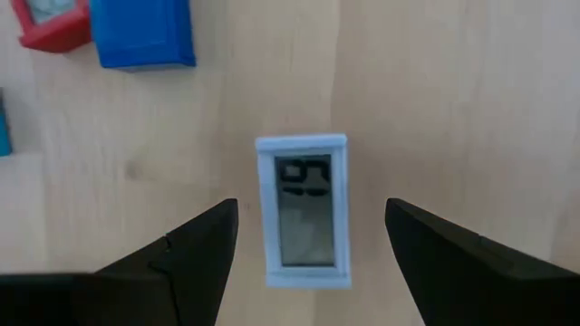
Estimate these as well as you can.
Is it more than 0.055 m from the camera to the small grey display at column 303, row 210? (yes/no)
Yes.
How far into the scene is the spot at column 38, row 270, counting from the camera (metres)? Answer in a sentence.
Seen from the camera, the spot at column 38, row 270 lies at a depth of 0.158 m.
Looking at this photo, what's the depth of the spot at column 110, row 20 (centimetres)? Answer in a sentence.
From the lens, the spot at column 110, row 20 is about 11.5 cm away.
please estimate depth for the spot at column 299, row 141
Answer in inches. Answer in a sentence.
The depth of the spot at column 299, row 141 is 4.7 in.
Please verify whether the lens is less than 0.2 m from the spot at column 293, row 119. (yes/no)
Yes.
